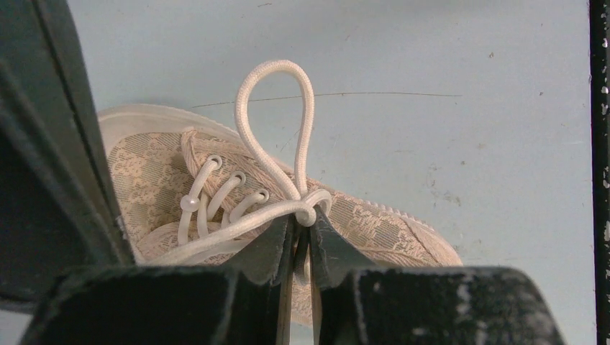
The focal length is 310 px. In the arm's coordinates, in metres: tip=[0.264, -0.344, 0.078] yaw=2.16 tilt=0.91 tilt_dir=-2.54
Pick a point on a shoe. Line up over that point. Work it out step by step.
Shoe: at (204, 188)
Going straight down, the gripper lands at: (304, 201)
Error right in the image: about -0.052 m
Error up in the image: about 0.011 m
Image right, in the arm's axes = (cos(yaw), sin(yaw)) = (cos(2.16), sin(2.16)) = (-0.556, 0.831)
Image up, in the arm's axes = (-sin(yaw), cos(yaw)) = (-0.831, -0.556)
Move = error right * image right + error up * image up = -0.052 * (-0.556, 0.831) + 0.011 * (-0.831, -0.556) = (0.020, -0.049) m
New position = tip + move = (0.264, -0.344) + (0.020, -0.049) = (0.284, -0.393) m
Distance to move = sqrt(0.020^2 + (-0.049)^2) = 0.053 m
Lined up already (within 0.02 m)? 0.053 >= 0.02, so no
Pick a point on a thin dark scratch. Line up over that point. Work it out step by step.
Thin dark scratch: at (337, 93)
Going straight down, the gripper lands at: (304, 201)
Error right in the image: about 0.024 m
Error up in the image: about 0.075 m
Image right, in the arm's axes = (cos(yaw), sin(yaw)) = (cos(2.16), sin(2.16)) = (-0.556, 0.831)
Image up, in the arm's axes = (-sin(yaw), cos(yaw)) = (-0.831, -0.556)
Move = error right * image right + error up * image up = 0.024 * (-0.556, 0.831) + 0.075 * (-0.831, -0.556) = (-0.076, -0.022) m
New position = tip + move = (0.264, -0.344) + (-0.076, -0.022) = (0.188, -0.366) m
Distance to move = sqrt((-0.076)^2 + (-0.022)^2) = 0.079 m
Lined up already (within 0.02 m)? 0.079 >= 0.02, so no
